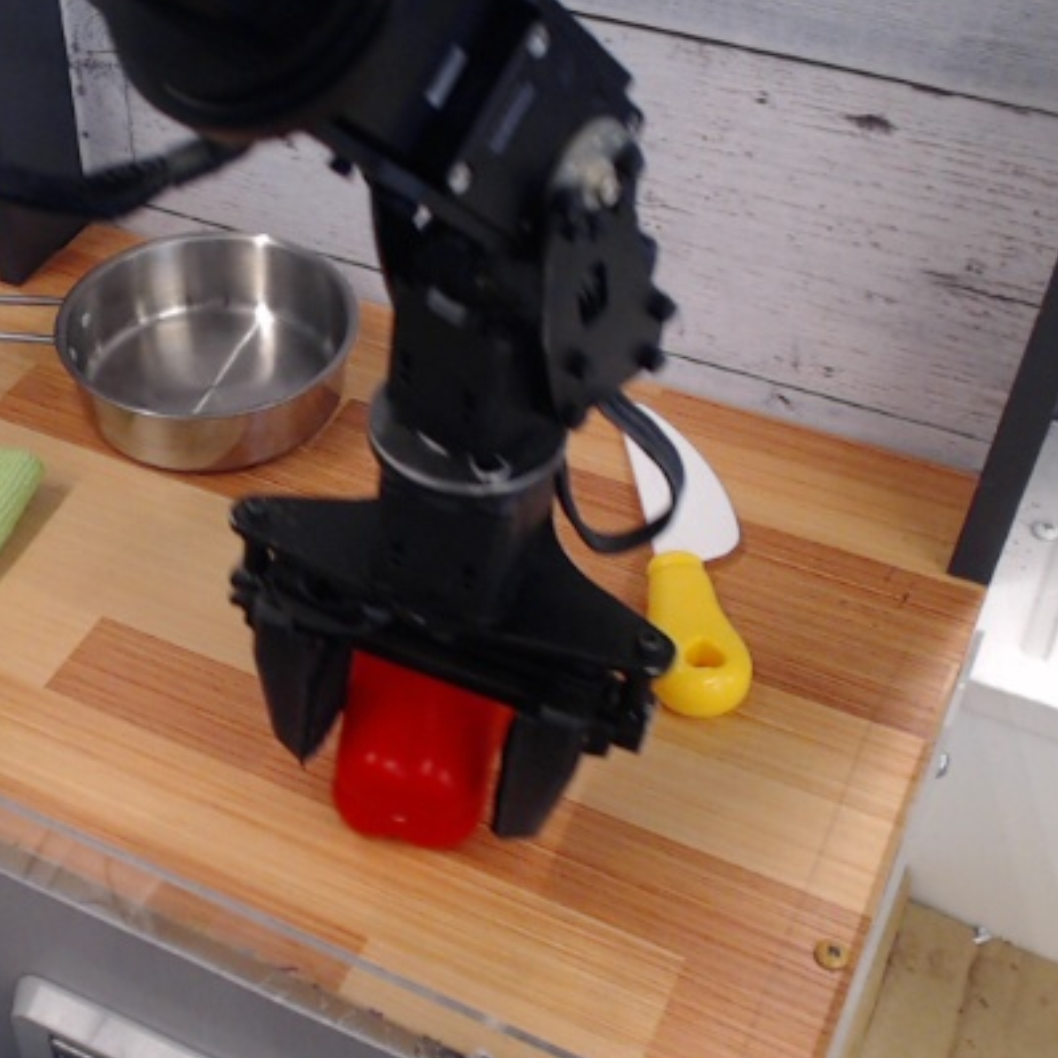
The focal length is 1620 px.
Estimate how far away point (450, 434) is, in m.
0.31
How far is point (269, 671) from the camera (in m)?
0.38
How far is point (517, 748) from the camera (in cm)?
35.7
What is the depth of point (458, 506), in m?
0.32
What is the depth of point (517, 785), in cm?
36.6
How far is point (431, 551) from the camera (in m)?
0.33
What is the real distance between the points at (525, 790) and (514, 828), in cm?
1.6
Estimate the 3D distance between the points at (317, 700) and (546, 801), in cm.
6.1
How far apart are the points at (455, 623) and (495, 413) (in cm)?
6.1
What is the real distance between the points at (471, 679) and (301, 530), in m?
0.05
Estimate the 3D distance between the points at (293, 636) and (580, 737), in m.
0.07
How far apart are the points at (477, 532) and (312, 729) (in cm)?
9.0
